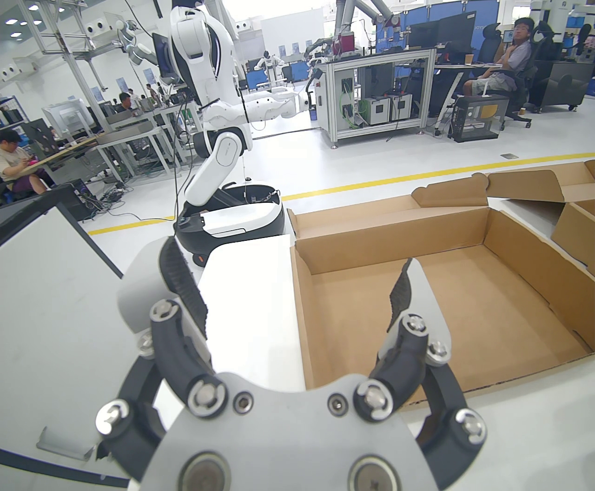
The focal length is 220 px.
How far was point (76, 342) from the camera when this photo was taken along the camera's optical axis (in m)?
0.351

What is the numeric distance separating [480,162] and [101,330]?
113.21 inches

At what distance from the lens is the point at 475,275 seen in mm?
314

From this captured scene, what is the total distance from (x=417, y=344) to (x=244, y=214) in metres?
1.370

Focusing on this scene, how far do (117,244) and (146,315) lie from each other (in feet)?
8.274

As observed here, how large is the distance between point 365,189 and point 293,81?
11.559 ft

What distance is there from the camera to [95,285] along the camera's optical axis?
43.2cm

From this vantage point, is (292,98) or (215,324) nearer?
(215,324)

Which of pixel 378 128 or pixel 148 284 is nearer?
pixel 148 284

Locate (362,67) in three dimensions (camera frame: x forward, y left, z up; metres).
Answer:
(2.631, -0.897, 2.231)

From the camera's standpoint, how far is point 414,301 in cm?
9.2

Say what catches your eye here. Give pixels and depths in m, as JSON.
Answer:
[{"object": "box", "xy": [464, 288], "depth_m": 0.300}]

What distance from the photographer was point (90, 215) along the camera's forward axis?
2.658 m

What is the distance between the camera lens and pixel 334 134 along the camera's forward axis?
9.249ft

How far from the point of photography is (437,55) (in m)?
2.337

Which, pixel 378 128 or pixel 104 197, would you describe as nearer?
pixel 378 128

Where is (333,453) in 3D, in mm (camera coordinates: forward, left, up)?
(49, -10, -48)

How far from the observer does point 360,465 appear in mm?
47
